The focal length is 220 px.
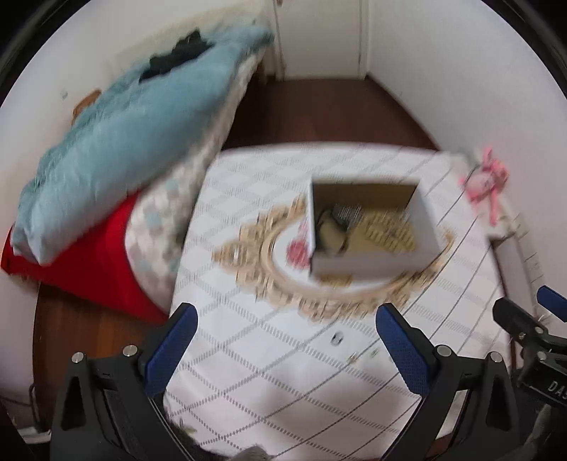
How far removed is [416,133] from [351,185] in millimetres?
1334

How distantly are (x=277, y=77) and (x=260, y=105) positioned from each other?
0.666 m

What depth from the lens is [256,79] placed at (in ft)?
5.766

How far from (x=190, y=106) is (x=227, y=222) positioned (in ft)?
1.046

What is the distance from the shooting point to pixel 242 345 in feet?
0.847

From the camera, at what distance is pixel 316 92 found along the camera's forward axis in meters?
1.520

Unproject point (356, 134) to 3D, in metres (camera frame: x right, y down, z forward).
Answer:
(0.435, -0.641, 1.153)

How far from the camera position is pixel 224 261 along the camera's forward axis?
321 mm

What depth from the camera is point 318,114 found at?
1.304m

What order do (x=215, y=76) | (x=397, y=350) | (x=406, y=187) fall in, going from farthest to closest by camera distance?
(x=215, y=76) → (x=406, y=187) → (x=397, y=350)

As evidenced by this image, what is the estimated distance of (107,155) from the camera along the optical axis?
282 mm

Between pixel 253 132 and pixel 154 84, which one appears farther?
pixel 253 132

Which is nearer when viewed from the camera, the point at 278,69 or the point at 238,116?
the point at 238,116

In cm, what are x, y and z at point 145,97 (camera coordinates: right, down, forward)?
(-35.7, -36.7, 38.0)

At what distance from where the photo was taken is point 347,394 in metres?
0.213

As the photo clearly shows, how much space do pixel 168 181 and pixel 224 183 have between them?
0.412 ft

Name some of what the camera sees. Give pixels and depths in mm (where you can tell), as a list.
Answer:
- open white cardboard box [372, 260]: 245 mm
- pink toy [486, 180]
- white patterned tablecloth [284, 372]: 237 mm
- red cloth [82, 255]
- light blue duvet [117, 142]: 297 mm

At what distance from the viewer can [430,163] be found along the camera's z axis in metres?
0.393
